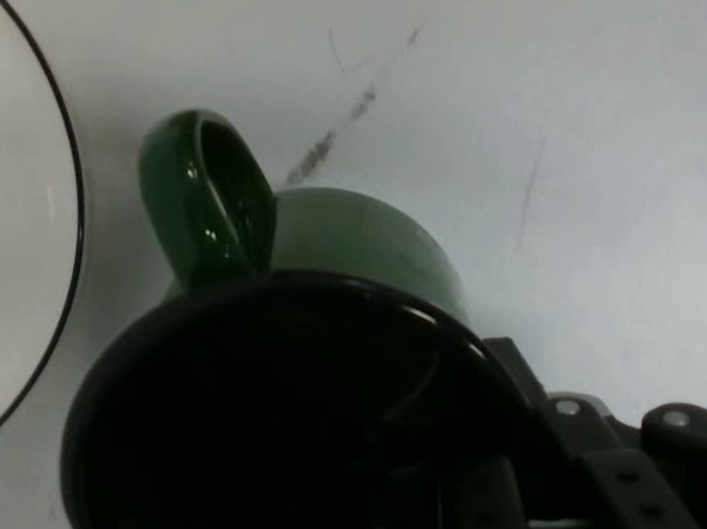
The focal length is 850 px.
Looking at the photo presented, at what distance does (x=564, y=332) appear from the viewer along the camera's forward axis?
27.2cm

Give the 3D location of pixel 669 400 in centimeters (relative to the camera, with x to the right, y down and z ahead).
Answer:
(10.0, 4.3, 27.1)

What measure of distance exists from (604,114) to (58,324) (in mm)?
185

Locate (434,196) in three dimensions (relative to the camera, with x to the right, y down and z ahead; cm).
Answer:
(2.6, -2.2, 27.2)

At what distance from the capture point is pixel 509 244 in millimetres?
271

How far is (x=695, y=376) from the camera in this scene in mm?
270

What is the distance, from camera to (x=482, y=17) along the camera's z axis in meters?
0.269

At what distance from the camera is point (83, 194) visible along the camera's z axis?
26.9 centimetres

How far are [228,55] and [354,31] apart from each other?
40 millimetres

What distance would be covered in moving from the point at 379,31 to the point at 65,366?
0.485 ft

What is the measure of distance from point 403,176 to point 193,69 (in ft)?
0.246

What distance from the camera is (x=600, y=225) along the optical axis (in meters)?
0.270

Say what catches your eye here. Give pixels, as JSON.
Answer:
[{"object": "mug", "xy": [297, 431]}]

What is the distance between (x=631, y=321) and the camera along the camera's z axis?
270 millimetres

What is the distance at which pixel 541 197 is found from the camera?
27.0 centimetres
